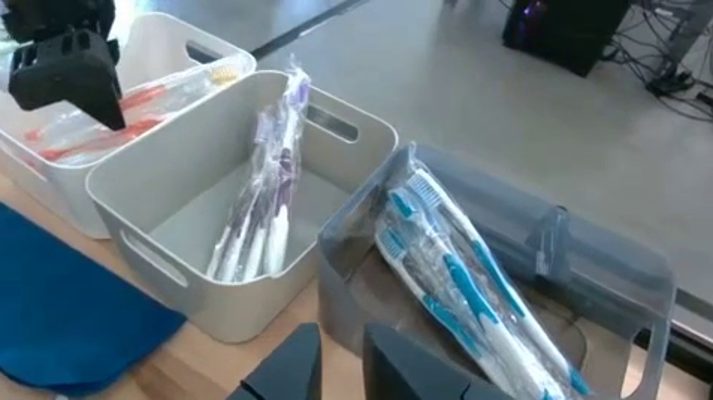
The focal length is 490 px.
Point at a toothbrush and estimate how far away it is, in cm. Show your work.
Position in the image: (422, 184)
Edges: (414, 172), (589, 390)
Size in the image = sqrt((589 - 414)^2 + (390 - 172)^2) = 280 px
Actual size: about 18.0 cm
Depth = focal length * actual size / size in the image = 490 * 18.0 / 280 = 31.5 cm
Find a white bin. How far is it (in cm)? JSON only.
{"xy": [166, 185], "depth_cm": 37.2}
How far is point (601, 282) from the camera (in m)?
0.34
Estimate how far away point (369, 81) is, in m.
2.15
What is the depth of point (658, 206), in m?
1.81
